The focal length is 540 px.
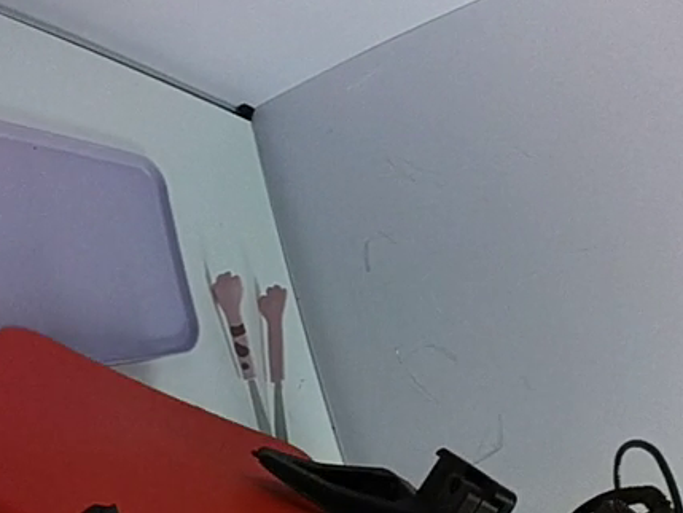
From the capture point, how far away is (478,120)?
0.729 m

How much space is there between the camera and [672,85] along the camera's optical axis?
612 mm

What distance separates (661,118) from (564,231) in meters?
0.208

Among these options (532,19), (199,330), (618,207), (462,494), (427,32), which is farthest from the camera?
(427,32)

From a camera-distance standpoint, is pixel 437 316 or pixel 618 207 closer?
pixel 618 207

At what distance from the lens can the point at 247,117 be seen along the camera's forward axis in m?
0.879

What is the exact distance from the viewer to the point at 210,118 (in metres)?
0.743

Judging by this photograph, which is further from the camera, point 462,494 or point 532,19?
point 532,19

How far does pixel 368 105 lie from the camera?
0.801 metres

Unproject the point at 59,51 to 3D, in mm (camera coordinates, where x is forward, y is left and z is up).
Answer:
(505, 305, 221)

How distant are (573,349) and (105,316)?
0.560m

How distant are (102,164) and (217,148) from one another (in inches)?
9.08

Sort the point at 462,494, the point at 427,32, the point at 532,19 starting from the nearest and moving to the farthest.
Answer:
the point at 462,494 < the point at 532,19 < the point at 427,32

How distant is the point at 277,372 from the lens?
0.666 meters

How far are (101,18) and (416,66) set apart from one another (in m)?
0.451

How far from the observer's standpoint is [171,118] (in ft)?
2.148

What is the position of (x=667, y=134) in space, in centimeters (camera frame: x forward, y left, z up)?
(61.5, -43.0, 16.3)

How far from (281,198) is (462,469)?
0.658 meters

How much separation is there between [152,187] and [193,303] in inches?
5.45

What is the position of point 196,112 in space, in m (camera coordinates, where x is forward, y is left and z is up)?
(0.715, 0.200, 0.199)

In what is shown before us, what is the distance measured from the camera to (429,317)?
74.7 centimetres

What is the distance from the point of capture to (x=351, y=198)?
31.72 inches

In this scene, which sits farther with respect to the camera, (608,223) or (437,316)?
(437,316)
